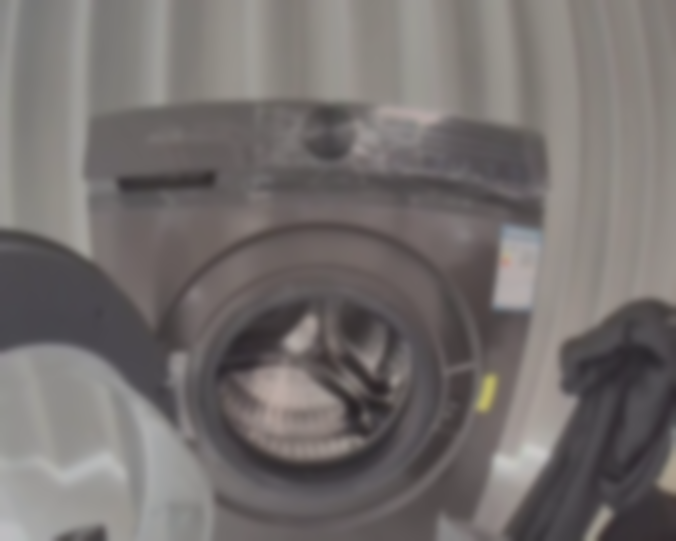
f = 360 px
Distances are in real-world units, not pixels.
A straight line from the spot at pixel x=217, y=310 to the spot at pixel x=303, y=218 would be 154 millimetres long.
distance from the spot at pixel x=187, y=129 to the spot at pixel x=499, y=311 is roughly 450 millimetres
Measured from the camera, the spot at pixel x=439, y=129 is 433 millimetres away.
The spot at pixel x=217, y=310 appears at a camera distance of 422 millimetres.
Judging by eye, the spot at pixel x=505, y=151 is 446 millimetres from the camera.
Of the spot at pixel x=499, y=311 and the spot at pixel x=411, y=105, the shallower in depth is the spot at pixel x=499, y=311.
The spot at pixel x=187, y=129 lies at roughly 385 millimetres from the camera.
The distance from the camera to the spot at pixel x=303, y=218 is 418 millimetres.
